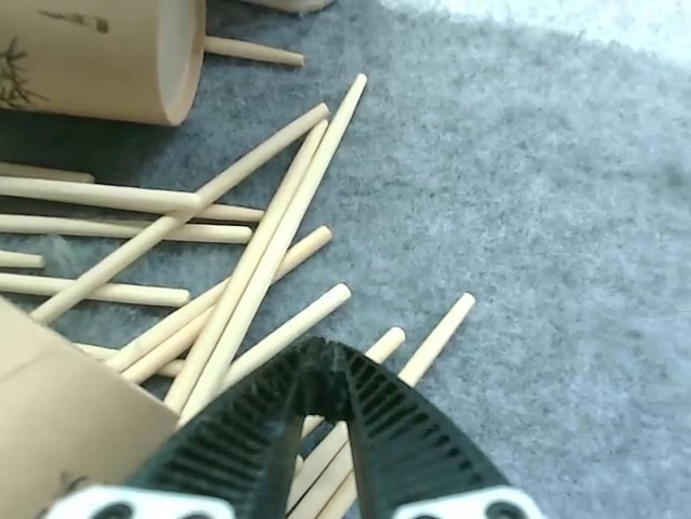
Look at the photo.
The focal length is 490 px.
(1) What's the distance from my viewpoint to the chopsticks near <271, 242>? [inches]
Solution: ~6.0 inches
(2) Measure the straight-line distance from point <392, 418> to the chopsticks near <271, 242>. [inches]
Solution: ~2.9 inches
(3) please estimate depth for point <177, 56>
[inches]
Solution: ~6.0 inches
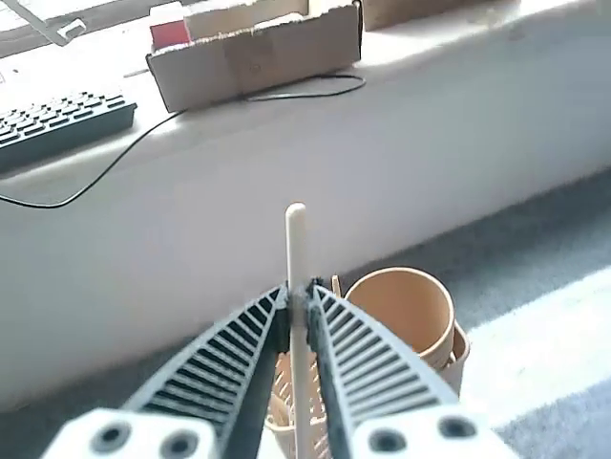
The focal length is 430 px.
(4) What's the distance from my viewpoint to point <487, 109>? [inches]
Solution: ~20.1 inches
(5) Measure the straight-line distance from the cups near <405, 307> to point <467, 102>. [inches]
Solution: ~11.1 inches
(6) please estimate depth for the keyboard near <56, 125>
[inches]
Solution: ~14.0 inches
